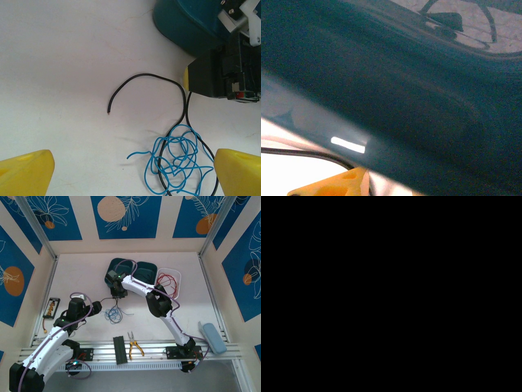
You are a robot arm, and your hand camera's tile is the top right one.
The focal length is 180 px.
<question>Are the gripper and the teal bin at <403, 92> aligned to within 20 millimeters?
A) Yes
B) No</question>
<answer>B</answer>
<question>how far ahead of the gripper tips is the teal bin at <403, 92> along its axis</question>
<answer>1.0 centimeters</answer>
